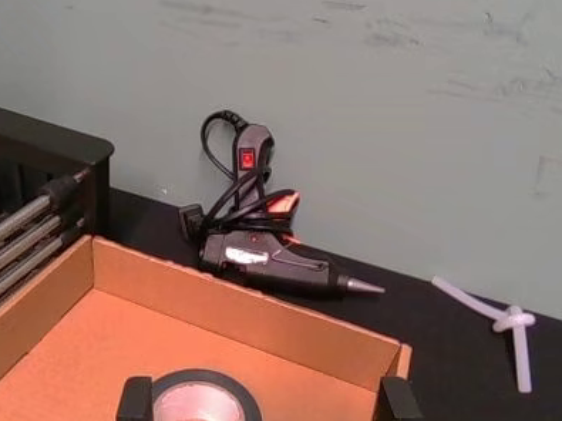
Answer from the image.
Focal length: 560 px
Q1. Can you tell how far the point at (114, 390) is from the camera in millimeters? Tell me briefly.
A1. Looks like 289 mm.

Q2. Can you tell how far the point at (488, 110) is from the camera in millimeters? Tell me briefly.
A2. Looks like 343 mm.

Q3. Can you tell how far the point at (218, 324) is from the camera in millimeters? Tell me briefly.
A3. Looks like 334 mm.

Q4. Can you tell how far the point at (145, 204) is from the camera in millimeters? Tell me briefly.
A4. Looks like 454 mm.

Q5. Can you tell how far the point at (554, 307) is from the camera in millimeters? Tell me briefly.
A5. Looks like 390 mm.

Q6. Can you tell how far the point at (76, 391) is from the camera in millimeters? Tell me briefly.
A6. Looks like 284 mm.

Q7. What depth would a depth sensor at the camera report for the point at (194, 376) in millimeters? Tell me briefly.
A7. It's roughly 272 mm from the lens.

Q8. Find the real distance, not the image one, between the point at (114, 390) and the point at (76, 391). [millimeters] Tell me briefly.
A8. My estimate is 20 mm.

